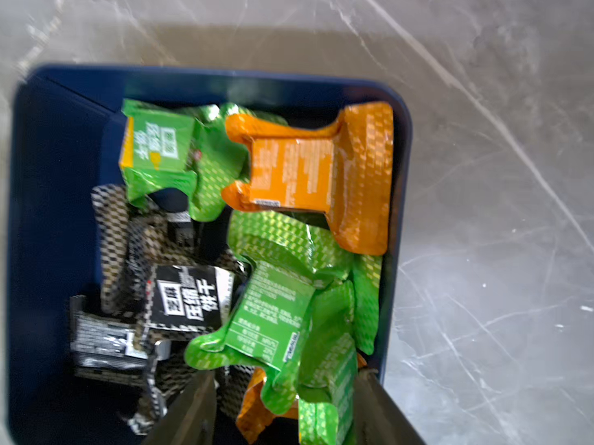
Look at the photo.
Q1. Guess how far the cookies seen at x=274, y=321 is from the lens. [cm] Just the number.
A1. 13.4

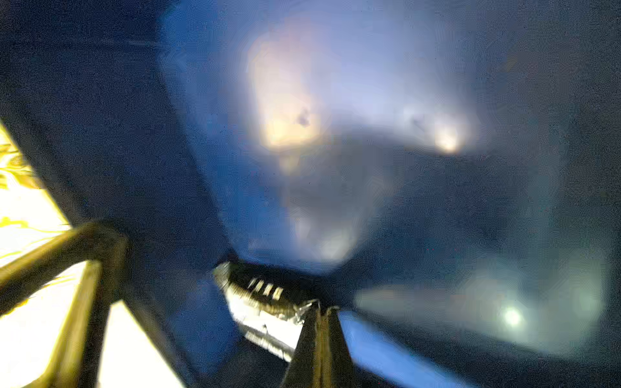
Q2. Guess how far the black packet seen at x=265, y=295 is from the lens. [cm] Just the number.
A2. 12.2

